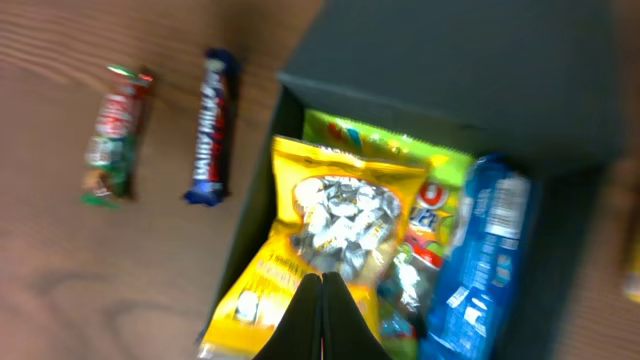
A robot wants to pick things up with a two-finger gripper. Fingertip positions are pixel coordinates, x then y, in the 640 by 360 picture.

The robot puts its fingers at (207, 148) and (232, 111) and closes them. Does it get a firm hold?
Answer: No

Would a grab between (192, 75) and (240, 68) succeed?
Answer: No

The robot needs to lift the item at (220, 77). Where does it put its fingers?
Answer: [[192, 156], [242, 151]]

